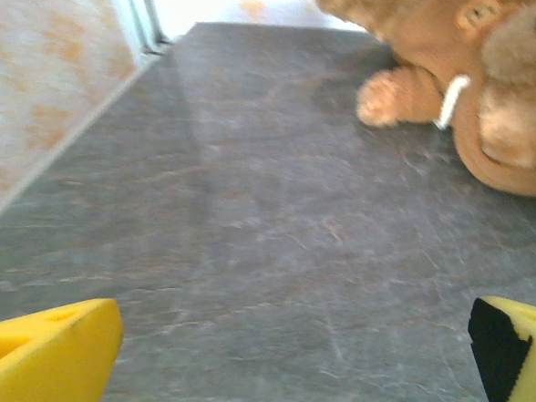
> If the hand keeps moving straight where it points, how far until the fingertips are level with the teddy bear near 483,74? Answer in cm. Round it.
16 centimetres.
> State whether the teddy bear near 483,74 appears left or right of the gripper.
Right.
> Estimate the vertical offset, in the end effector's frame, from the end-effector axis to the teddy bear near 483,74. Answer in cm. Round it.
4 centimetres up.
